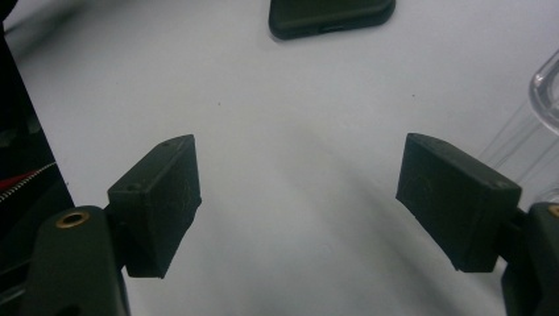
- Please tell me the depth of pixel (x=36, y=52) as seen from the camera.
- ~27.7 cm
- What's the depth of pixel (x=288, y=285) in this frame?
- ~12.9 cm
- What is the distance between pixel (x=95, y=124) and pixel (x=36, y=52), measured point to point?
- ~14.5 cm
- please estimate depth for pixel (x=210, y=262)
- ~14.4 cm
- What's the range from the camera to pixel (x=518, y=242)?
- ~6.5 cm
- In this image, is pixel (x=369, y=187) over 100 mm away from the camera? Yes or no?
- yes
